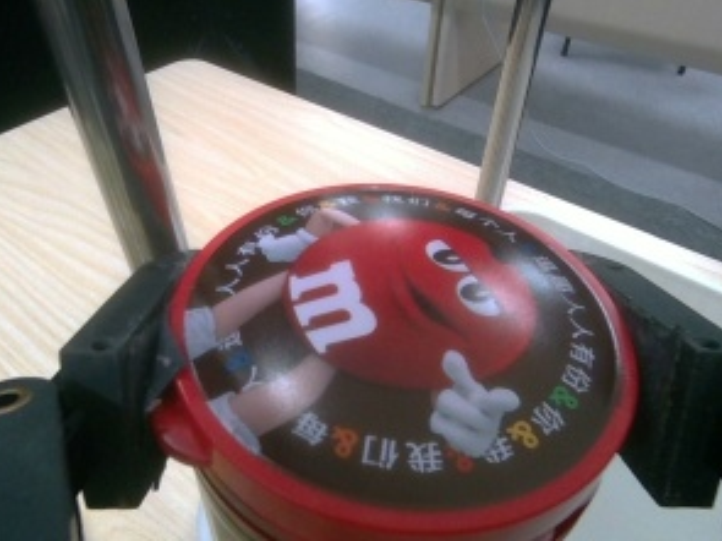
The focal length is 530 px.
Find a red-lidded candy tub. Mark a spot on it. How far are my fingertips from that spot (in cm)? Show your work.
Where the fingertips would meet: at (371, 277), depth ≈ 11.2 cm
Red-lidded candy tub: at (397, 331), depth ≈ 7.4 cm
Forward = object depth - fingertip depth = 7.4 - 11.2 = -3.8 cm
Right of the fingertips ≈ 0.1 cm
Down from the fingertips ≈ 0.5 cm
Distance = √(forward² + right² + down²) = √((-3.8)² + 0.1² + 0.5²) = 3.8 cm
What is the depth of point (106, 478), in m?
0.07
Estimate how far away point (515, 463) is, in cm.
6.2
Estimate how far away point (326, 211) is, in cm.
9.3
